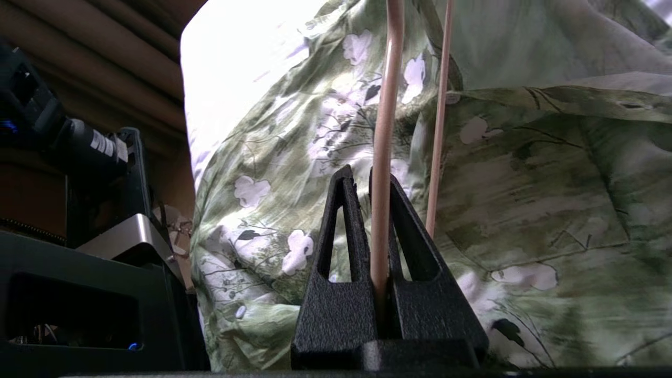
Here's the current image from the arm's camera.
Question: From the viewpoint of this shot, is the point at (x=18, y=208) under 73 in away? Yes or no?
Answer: yes

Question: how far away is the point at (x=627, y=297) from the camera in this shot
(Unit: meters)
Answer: Roughly 0.221 m from the viewpoint.

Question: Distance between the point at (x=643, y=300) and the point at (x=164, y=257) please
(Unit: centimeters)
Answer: Approximately 53.8 cm.

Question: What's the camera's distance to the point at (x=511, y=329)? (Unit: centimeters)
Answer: 21.1 cm.

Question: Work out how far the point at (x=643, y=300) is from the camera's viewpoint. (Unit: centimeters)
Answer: Roughly 21.6 cm from the viewpoint.

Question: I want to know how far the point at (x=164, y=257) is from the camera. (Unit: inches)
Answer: That's 19.7 in.

